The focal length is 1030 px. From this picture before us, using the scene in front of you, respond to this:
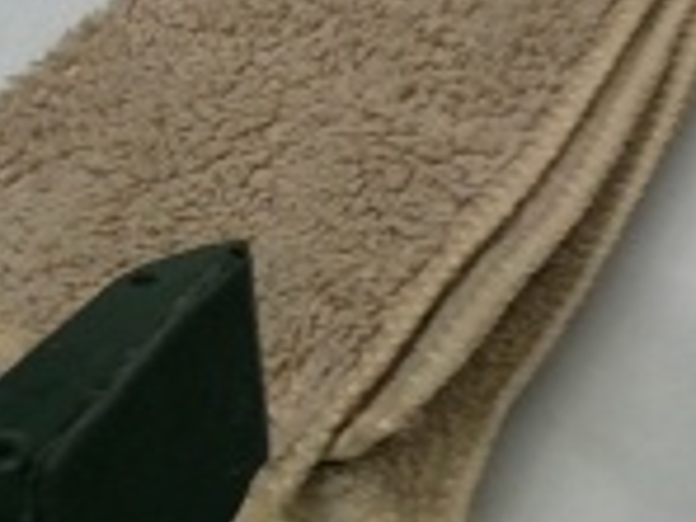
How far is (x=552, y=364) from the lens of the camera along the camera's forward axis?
0.512 ft

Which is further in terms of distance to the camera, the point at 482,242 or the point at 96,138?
the point at 96,138

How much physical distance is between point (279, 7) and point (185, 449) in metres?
0.14

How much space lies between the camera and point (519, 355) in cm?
14.9

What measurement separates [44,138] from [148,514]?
0.14 metres

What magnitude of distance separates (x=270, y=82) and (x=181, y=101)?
0.058 feet

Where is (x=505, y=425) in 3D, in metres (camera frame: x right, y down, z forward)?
(0.024, 0.025, 0.154)

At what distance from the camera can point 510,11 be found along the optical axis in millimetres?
176

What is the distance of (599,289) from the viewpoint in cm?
15.9

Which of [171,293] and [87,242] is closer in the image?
[171,293]

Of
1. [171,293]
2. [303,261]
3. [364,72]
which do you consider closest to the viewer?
[171,293]

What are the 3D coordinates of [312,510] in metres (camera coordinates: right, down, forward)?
(-0.004, 0.034, 0.144)

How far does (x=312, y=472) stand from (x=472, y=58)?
0.249 ft

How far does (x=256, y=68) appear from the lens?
202mm

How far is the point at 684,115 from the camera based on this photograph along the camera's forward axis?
0.17 meters

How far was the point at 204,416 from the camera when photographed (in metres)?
0.09

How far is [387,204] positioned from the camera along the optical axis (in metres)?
0.16

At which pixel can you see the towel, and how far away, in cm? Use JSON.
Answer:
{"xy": [322, 129], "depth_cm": 18.1}
